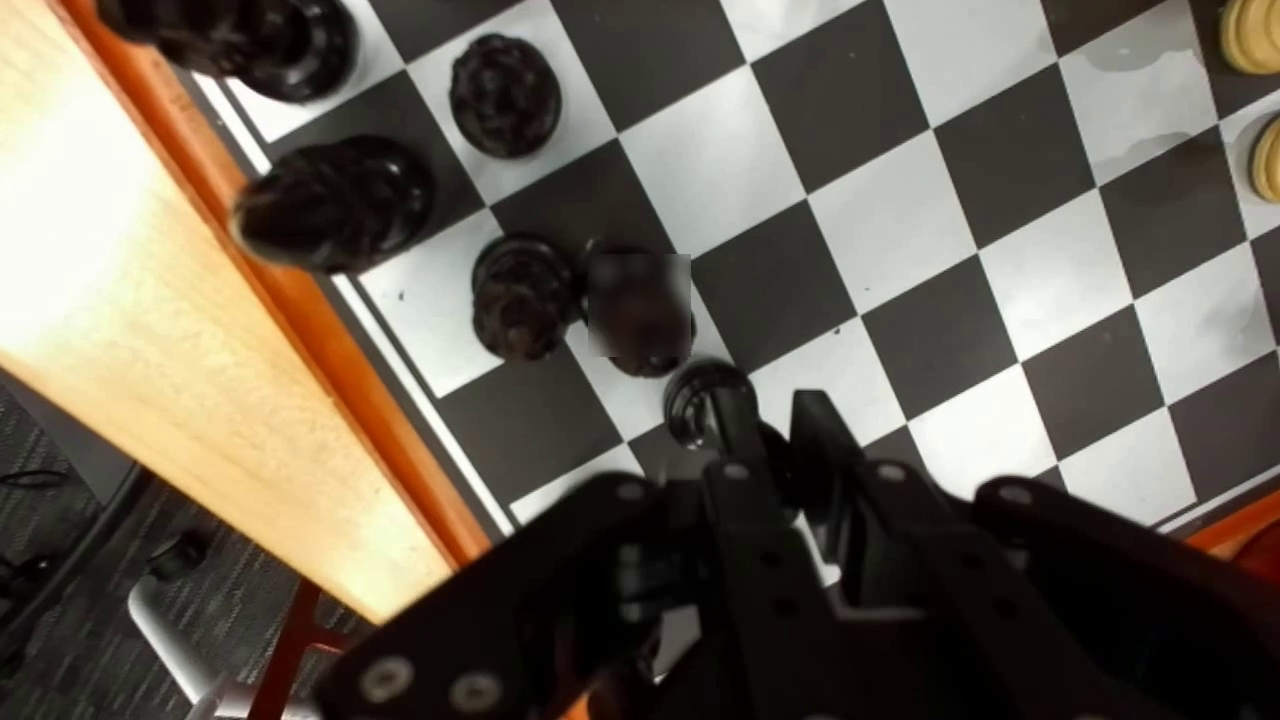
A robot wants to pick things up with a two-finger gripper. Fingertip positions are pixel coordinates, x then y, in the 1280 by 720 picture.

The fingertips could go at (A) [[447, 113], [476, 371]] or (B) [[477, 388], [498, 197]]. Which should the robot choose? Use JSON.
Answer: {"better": "B", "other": "blocked"}

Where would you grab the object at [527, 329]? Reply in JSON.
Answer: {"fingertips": [[498, 369], [552, 229]]}

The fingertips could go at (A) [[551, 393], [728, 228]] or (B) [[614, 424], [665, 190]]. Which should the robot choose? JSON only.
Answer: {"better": "B", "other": "blocked"}

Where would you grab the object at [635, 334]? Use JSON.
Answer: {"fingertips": [[629, 385], [646, 234]]}

